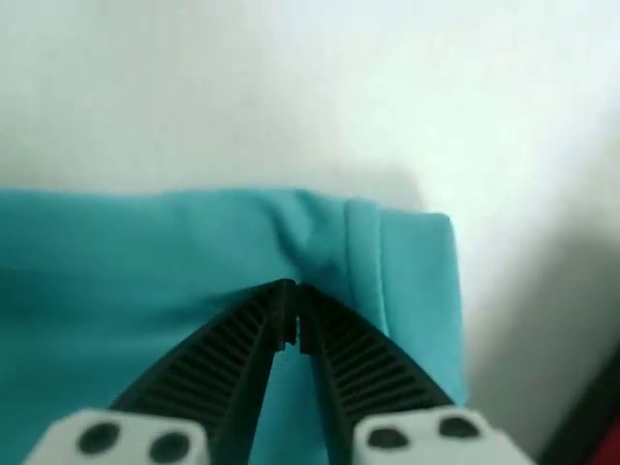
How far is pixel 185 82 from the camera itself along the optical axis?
0.359 feet

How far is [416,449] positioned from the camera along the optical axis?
2.78 inches

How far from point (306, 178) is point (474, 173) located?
43 millimetres

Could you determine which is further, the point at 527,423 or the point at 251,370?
the point at 527,423

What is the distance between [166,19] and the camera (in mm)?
107

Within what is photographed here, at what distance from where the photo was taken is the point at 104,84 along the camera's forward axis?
0.110m

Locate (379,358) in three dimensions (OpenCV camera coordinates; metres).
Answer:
(0.013, 0.028, 0.098)

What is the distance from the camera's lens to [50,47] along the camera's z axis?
0.354ft

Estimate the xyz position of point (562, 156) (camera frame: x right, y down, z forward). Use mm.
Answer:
(61, -19, 111)

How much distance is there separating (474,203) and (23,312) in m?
0.120

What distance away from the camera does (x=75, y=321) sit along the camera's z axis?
0.115 metres

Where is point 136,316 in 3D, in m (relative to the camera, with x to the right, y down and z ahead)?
(-0.049, 0.022, 0.116)

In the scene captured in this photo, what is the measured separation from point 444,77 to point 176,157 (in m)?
0.070

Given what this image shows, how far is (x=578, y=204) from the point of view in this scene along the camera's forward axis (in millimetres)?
114

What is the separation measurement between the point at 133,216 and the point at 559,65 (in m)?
0.113

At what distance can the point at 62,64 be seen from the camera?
109 mm

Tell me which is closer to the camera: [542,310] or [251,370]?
[251,370]

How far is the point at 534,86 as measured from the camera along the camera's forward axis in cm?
10.8

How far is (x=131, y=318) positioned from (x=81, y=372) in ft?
0.065

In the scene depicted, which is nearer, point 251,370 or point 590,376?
point 251,370

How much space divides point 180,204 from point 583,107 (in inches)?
4.12
